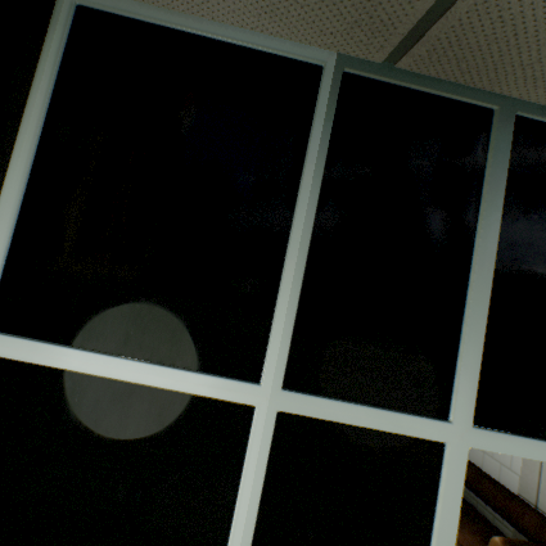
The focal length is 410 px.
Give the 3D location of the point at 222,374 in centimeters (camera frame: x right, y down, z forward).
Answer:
(-18, 34, 146)

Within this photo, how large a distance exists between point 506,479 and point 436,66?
14.3 ft

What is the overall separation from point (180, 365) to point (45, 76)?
3.63ft

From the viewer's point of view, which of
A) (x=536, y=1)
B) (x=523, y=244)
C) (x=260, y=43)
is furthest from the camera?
(x=523, y=244)

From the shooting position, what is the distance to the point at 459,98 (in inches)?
61.6

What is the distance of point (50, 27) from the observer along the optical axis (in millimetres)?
1298

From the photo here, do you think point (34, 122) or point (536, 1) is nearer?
point (536, 1)

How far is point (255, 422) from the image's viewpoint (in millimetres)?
1454

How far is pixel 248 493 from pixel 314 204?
1.00m

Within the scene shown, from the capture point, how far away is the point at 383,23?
1.27 m

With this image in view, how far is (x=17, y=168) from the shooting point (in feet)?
4.25

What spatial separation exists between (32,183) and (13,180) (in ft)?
0.19

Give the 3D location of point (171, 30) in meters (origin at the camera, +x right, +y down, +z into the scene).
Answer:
(-0.38, -0.90, 1.40)

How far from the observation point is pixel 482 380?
162 centimetres

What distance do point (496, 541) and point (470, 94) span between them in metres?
3.22

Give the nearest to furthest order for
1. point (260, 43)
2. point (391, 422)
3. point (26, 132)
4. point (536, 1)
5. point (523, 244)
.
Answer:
point (536, 1)
point (26, 132)
point (260, 43)
point (391, 422)
point (523, 244)

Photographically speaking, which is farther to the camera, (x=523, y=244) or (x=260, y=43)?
(x=523, y=244)

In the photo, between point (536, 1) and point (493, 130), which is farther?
point (493, 130)

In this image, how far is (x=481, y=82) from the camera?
1528mm

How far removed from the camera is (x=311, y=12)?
1.26 m

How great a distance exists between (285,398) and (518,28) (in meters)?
1.36

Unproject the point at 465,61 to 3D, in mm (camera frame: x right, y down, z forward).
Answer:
(662, -739, 1405)

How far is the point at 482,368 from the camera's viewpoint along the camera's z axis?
5.31 ft
